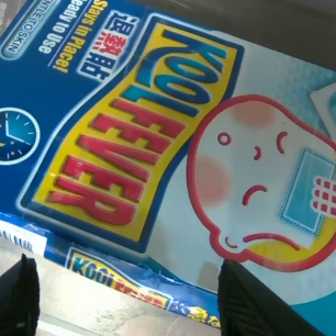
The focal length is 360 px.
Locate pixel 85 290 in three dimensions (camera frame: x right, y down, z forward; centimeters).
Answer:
(-4.8, 7.1, 20.5)

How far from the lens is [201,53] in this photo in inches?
5.80

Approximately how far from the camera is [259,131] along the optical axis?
139mm

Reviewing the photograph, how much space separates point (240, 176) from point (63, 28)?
3.60 inches

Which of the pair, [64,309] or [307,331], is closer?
[307,331]

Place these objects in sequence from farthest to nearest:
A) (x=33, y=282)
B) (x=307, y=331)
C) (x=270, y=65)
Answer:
(x=270, y=65), (x=33, y=282), (x=307, y=331)

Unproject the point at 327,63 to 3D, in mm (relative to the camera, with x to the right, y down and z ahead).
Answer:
(74, -49, 173)

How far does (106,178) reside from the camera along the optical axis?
0.121 meters

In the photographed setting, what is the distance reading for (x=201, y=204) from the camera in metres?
0.124

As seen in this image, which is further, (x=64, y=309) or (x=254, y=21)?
(x=64, y=309)

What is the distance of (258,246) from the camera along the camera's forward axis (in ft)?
0.404

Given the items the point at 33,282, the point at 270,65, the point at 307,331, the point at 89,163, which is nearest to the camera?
the point at 307,331

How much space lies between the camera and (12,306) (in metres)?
0.078

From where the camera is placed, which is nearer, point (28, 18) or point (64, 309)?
point (28, 18)

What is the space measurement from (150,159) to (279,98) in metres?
0.059

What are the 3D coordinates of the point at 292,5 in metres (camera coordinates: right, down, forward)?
(0.056, -0.074, 0.167)

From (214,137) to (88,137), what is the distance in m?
0.046

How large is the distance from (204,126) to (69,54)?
0.060 meters

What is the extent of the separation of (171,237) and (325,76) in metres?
0.095

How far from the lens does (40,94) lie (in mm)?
127

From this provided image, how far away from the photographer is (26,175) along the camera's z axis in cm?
11.6

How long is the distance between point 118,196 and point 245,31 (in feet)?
0.341

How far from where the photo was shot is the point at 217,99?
5.54 inches
